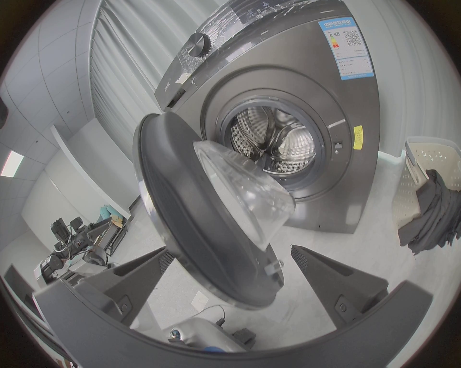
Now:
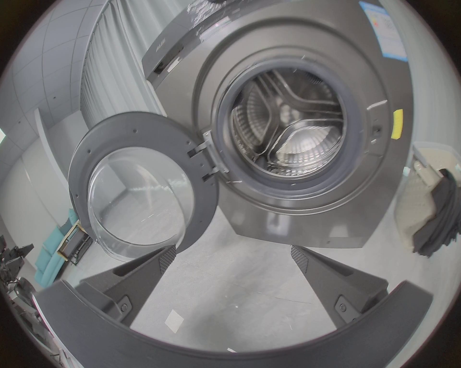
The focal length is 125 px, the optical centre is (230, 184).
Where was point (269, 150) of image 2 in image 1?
[271, 147]
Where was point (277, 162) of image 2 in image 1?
[280, 155]
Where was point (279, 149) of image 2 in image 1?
[280, 145]
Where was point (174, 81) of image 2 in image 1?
[185, 113]
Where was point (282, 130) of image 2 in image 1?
[280, 130]
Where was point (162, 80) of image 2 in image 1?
[176, 111]
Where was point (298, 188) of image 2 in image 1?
[286, 183]
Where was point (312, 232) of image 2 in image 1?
[304, 217]
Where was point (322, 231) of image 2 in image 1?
[311, 217]
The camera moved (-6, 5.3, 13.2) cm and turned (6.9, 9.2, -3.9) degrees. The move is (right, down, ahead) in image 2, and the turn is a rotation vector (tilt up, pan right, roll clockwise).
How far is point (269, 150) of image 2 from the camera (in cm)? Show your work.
Match in image 1: (271, 147)
Lens distortion: small
Corrected for the turn = (271, 147) rotated by (-6.9, -9.2, 3.9) degrees = (251, 166)
Parallax in x = 251 - 269 = -18 px
Pixels from centre = 251 - 230 = 21 px
Depth = (focal length · move right - pixels from centre · move ahead) / parallax = (125 · (-6) - 21 · 13.2) / (-18) = (-750 - 277.2) / (-18) = -1027.2 / (-18) = 57.1 cm
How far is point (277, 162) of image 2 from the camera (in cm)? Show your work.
Match in image 1: (280, 155)
Lens distortion: small
Corrected for the turn = (280, 155) rotated by (-6.9, -9.2, 3.9) degrees = (258, 174)
Parallax in x = 258 - 277 = -19 px
Pixels from centre = 258 - 230 = 28 px
Depth = (focal length · move right - pixels from centre · move ahead) / parallax = (125 · (-6) - 28 · 13.2) / (-19) = (-750 - 369.6) / (-19) = -1119.6 / (-19) = 58.9 cm
